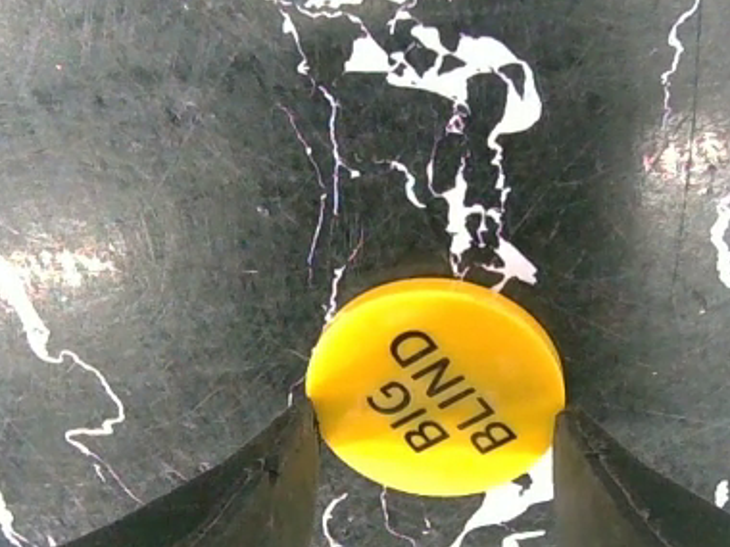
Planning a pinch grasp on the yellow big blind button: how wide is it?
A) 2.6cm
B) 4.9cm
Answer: B) 4.9cm
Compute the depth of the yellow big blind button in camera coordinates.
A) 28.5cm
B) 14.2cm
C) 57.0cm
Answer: B) 14.2cm
